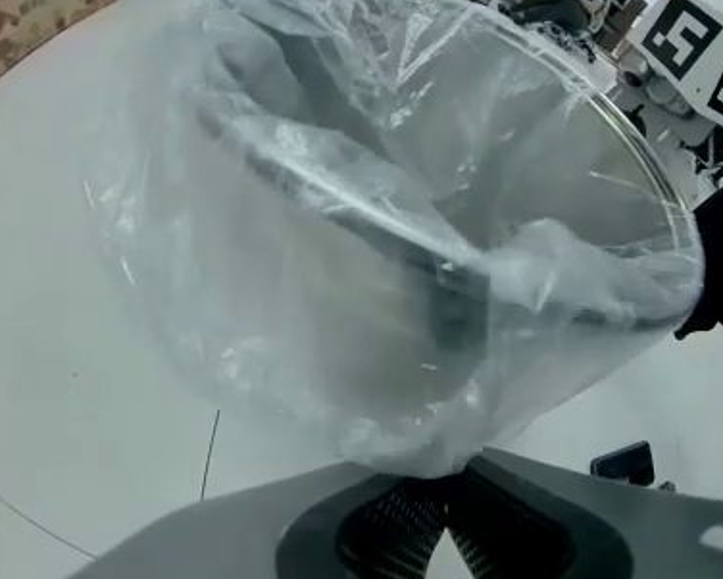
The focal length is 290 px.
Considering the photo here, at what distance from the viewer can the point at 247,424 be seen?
0.943ft

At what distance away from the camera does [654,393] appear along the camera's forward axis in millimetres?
367

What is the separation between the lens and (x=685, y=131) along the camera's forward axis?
11.4 centimetres

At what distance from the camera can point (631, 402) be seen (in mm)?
357

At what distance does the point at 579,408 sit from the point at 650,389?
0.227m

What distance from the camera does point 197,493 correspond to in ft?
0.815

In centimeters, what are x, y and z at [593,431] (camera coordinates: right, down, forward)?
(35.5, 22.9, 33.0)

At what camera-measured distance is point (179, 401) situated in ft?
0.943

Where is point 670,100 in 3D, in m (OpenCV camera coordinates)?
(0.208, -0.147, 0.113)

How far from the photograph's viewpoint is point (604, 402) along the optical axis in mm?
354

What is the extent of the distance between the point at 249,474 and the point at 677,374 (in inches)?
32.54

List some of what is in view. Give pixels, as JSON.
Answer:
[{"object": "clear thin plastic trash bag", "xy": [398, 249]}]

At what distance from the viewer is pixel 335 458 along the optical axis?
285 mm

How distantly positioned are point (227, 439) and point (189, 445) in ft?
0.137
